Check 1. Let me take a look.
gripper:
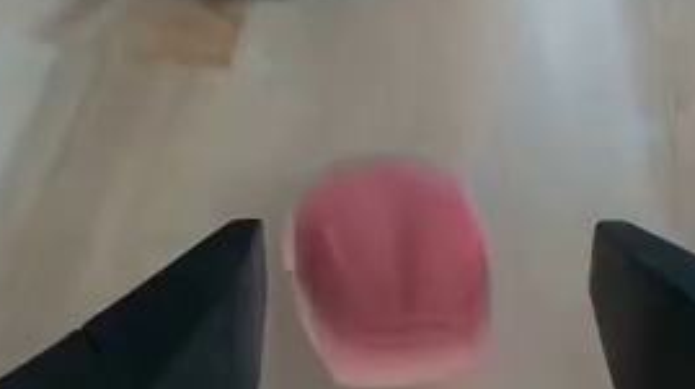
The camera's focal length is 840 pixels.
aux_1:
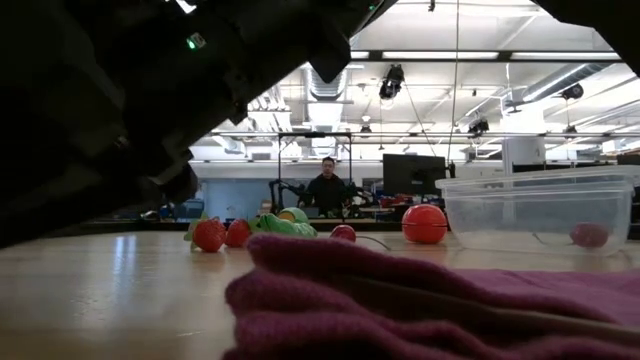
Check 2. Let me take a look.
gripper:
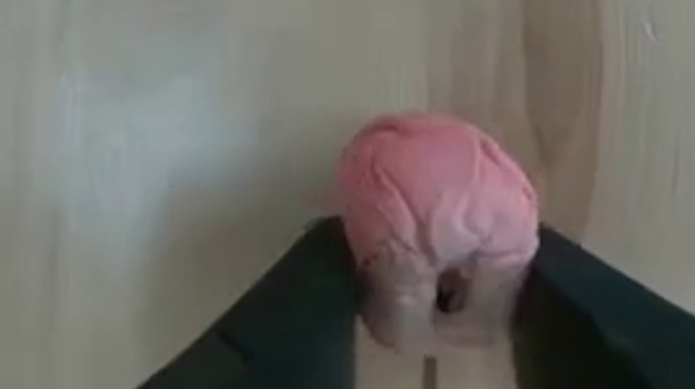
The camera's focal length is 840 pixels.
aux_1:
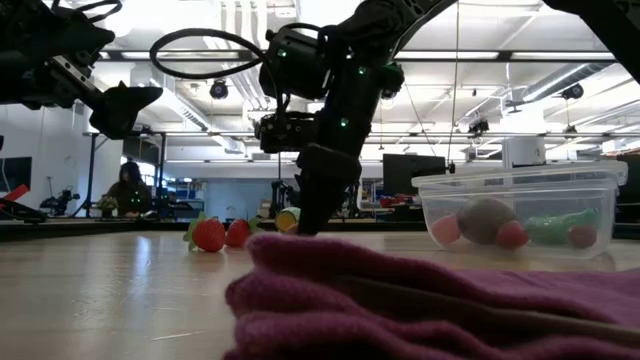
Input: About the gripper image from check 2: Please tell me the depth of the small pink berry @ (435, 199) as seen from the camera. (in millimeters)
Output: I'd estimate 91 mm.
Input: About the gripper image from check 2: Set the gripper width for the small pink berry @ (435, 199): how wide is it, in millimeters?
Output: It measures about 21 mm.
